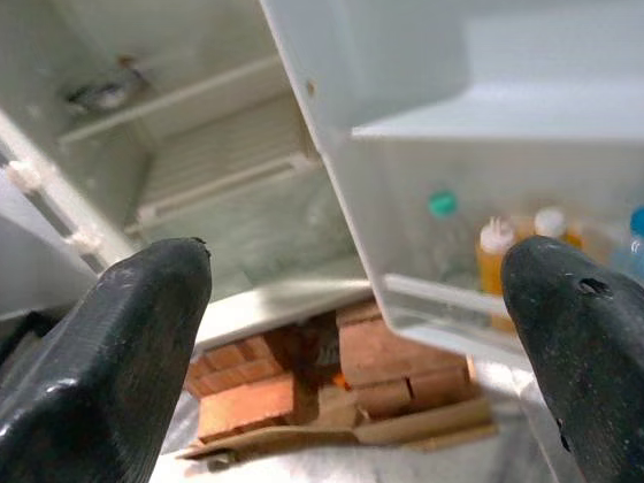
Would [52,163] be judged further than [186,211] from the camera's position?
No

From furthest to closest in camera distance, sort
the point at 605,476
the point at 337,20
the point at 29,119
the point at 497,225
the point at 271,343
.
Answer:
1. the point at 271,343
2. the point at 29,119
3. the point at 497,225
4. the point at 337,20
5. the point at 605,476

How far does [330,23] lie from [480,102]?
15.9 cm

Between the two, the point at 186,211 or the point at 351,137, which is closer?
the point at 351,137

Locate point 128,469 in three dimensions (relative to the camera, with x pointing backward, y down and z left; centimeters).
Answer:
(-6.7, 3.2, 2.7)

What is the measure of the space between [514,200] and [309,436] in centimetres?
64.4

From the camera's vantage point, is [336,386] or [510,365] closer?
[510,365]

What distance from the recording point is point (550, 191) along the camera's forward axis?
47.4 cm

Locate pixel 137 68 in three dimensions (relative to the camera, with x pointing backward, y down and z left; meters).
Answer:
(-0.688, -0.257, 0.273)

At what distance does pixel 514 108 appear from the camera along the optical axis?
40.3 cm

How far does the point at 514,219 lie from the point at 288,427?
0.621m

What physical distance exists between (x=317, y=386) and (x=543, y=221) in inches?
26.48

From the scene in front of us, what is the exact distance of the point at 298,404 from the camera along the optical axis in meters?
0.959

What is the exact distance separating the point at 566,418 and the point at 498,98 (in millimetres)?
397

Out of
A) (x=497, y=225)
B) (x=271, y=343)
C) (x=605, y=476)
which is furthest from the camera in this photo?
(x=271, y=343)

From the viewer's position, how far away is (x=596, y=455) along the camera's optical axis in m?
0.071

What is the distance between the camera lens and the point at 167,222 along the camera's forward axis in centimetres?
80.6

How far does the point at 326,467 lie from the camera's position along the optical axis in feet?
2.937

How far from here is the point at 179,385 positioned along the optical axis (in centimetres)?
8.6

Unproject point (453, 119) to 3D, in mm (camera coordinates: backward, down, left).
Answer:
(-426, -114, -122)

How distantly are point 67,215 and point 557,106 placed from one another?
2.098 ft

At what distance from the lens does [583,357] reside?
0.072m

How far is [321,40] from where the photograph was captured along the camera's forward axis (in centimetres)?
43.3
